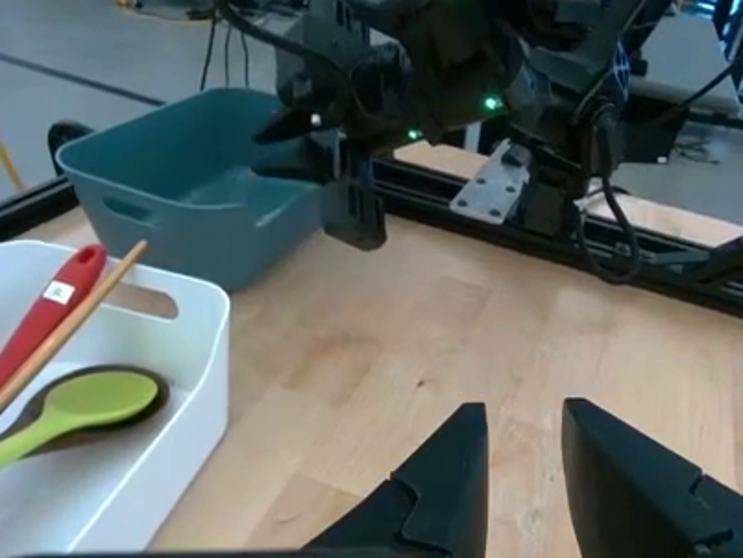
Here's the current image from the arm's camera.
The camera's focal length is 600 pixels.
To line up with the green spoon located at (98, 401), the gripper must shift left.
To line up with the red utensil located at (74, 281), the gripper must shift left.
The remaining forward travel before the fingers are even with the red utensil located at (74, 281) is 7 inches.
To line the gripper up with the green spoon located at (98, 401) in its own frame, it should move 8 inches to the left and 3 inches down.
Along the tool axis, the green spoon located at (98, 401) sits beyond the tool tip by 7 inches.
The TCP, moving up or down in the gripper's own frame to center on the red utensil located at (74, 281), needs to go 1 inch down.
